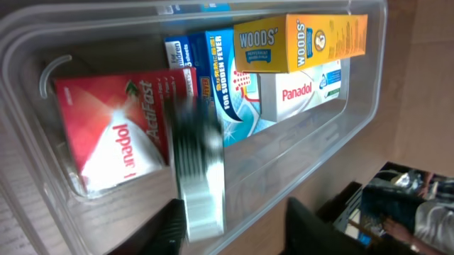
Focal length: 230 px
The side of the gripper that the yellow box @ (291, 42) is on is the right.
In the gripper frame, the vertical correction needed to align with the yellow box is 5.5 centimeters up.
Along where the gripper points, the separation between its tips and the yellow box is 10.3 centimeters.
